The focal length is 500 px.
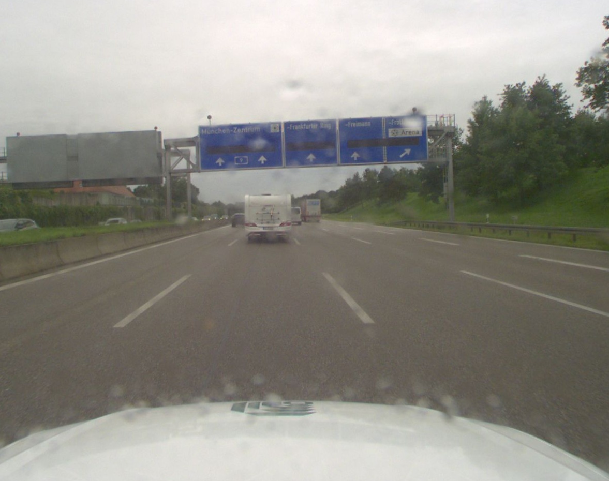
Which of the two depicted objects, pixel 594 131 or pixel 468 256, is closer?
pixel 468 256

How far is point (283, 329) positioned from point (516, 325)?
10.1 ft

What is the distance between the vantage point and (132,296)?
9.37 meters

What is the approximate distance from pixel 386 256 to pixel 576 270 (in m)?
5.77

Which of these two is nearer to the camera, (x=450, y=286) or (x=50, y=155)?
(x=450, y=286)

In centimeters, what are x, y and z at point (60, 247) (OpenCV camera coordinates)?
(-772, 23, 1523)

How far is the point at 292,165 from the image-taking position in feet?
134

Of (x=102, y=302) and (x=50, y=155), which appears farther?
(x=50, y=155)

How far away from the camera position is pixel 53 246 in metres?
14.7

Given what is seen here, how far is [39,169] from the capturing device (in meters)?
51.3

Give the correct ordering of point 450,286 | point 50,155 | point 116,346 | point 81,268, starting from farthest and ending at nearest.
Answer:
1. point 50,155
2. point 81,268
3. point 450,286
4. point 116,346

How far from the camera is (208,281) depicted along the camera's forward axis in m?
11.3

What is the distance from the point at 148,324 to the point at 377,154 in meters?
35.9

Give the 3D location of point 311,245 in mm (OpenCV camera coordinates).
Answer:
(188, 220, 23389)

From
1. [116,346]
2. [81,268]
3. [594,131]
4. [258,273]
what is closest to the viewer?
[116,346]

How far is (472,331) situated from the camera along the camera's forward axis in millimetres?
6566

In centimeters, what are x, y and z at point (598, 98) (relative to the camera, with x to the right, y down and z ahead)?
(1795, -873, 3213)

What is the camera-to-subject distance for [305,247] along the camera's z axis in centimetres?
2224

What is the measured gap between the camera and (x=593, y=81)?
104ft

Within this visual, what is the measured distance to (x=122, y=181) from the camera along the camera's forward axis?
52873 mm

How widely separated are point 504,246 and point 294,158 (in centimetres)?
2214

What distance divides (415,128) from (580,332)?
119ft

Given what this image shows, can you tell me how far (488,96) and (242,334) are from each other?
59.4m
